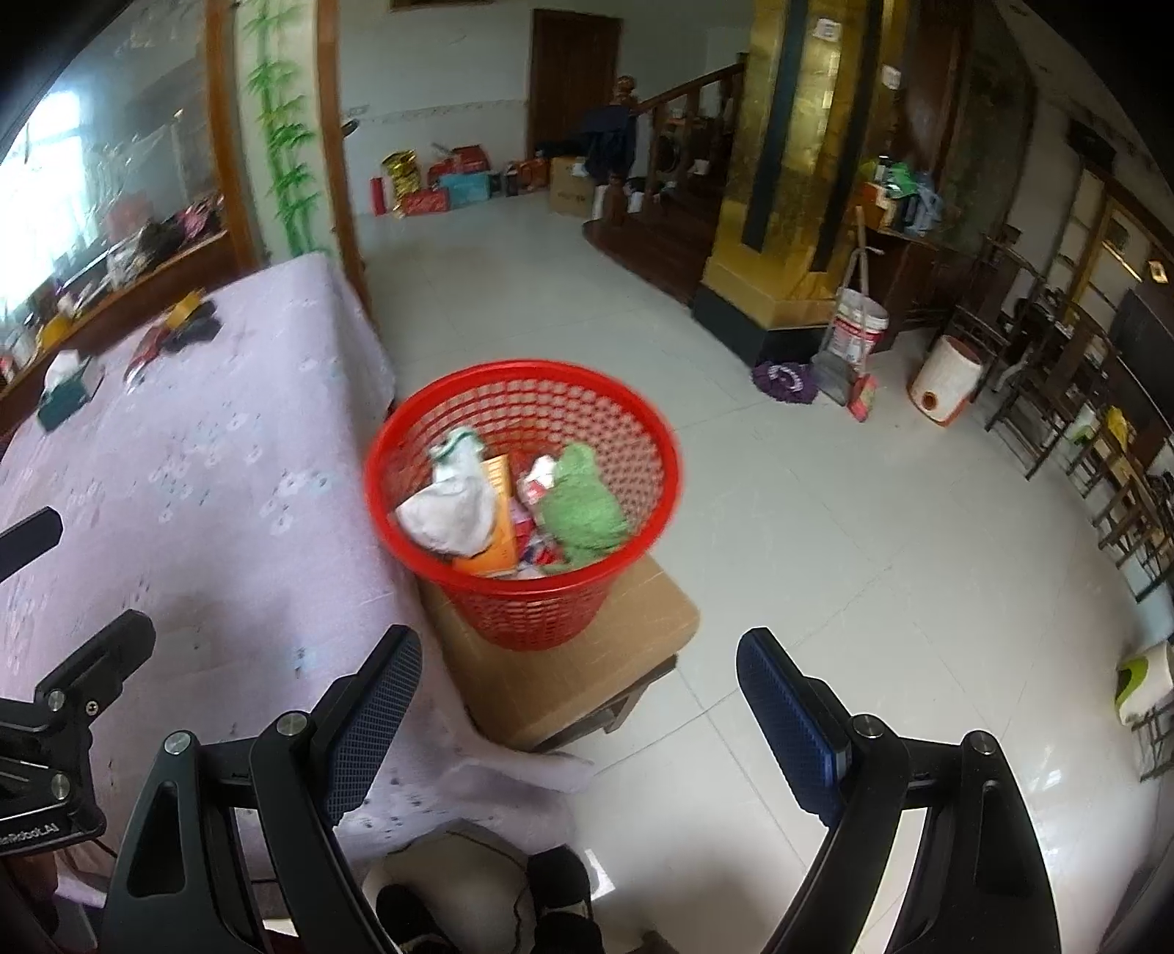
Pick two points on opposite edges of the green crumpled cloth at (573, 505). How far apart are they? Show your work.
Physical size ≈ 6.0 cm
Endpoints: (538, 524), (608, 488)
Size in pixels = √((608 − 538)² + (524 − 488)²) = 79 px
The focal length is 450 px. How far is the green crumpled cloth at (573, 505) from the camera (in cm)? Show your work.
Distance = focal length × physical size / size in pixels = 450 × 6.0 / 79 = 34.2 cm
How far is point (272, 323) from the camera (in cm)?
46.7
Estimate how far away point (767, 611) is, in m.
1.085
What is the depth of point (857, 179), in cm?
114.5
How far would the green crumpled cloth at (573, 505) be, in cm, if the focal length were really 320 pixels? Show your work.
Distance = focal length × physical size / size in pixels = 320 × 6.0 / 79 = 24.3 cm
